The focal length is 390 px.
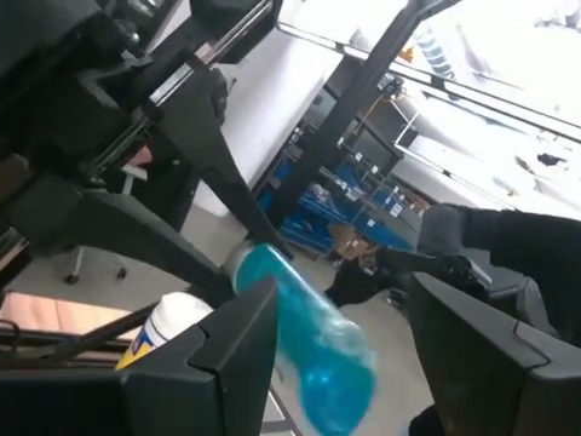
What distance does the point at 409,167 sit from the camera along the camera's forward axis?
6074mm

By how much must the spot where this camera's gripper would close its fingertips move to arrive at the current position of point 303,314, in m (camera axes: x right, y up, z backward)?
(-0.013, -0.007, -0.001)

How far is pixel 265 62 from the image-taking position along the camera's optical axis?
4.894 meters

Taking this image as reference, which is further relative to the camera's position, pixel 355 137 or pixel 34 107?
pixel 355 137

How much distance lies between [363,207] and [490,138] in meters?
2.210

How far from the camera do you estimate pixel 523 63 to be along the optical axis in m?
3.287

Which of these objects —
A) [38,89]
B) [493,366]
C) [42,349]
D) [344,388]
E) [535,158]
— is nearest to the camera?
[493,366]

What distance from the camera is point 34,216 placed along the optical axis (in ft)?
0.438

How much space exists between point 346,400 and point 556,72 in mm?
3089

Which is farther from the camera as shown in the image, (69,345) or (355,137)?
(355,137)

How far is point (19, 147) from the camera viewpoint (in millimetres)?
131

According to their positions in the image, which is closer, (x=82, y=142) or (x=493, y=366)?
(x=493, y=366)

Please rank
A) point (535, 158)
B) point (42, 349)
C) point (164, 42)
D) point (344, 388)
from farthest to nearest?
point (535, 158) → point (42, 349) → point (164, 42) → point (344, 388)

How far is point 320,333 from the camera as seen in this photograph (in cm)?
10.0

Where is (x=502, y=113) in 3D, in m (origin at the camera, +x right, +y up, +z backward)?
(1.454, 0.716, -2.593)

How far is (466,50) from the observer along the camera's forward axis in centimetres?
355.8

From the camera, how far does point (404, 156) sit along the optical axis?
613.0cm

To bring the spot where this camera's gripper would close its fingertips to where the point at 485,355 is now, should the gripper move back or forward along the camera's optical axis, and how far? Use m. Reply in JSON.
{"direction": "back", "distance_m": 0.042}

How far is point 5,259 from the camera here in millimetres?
153

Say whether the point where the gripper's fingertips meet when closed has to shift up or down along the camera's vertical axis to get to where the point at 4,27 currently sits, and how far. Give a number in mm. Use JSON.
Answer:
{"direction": "up", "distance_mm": 64}

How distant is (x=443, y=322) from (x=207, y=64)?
0.397ft

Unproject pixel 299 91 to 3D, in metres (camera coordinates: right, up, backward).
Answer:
(0.121, 1.545, -4.809)

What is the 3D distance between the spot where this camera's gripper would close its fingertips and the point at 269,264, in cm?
3.9

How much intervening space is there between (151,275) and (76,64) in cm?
293.8

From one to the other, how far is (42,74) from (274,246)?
0.312 feet

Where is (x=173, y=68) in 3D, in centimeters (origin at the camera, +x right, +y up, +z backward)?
(-4.3, 5.6, -14.8)

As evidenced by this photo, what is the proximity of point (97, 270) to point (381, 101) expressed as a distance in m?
5.060
